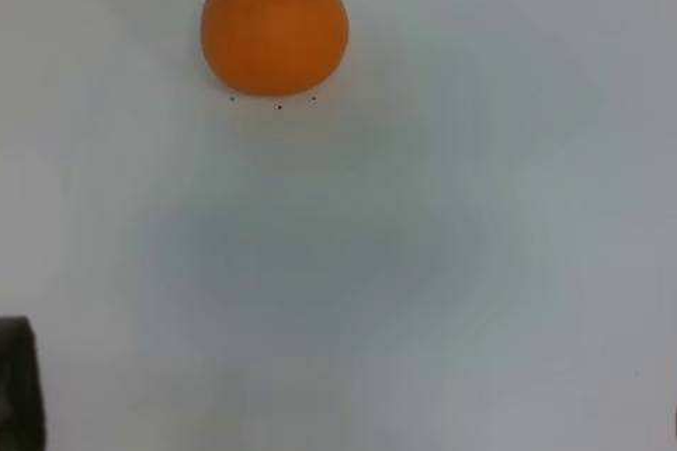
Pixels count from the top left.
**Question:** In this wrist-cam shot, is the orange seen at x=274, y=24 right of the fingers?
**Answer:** no

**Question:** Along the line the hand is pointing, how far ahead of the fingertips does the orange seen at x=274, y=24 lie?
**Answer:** 34.8 centimetres

